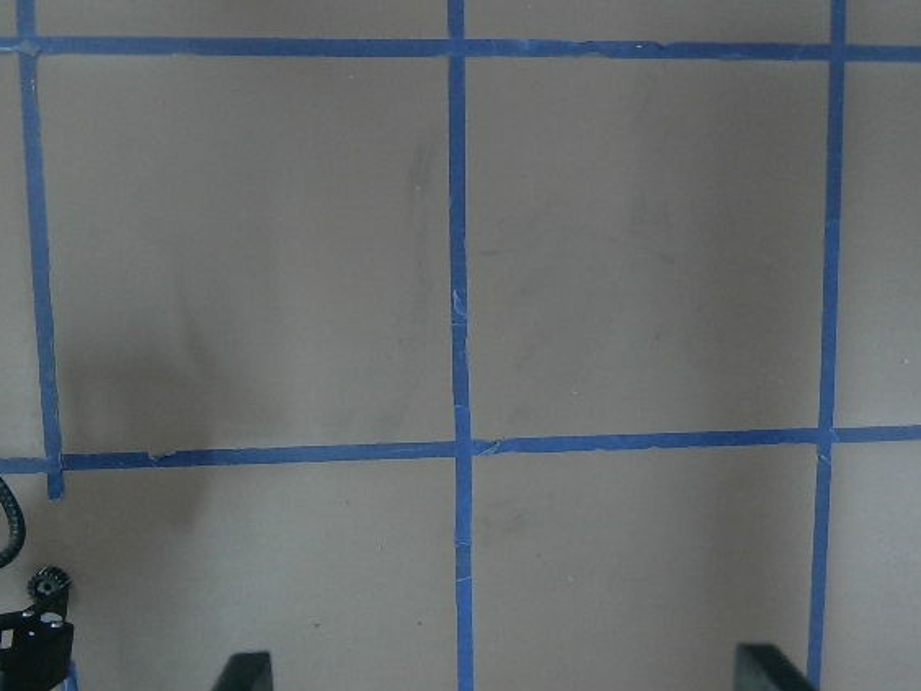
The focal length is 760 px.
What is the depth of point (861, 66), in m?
0.470
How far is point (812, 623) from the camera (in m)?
0.510
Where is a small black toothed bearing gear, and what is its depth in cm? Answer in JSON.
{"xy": [49, 580], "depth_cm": 45.8}
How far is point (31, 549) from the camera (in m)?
0.459
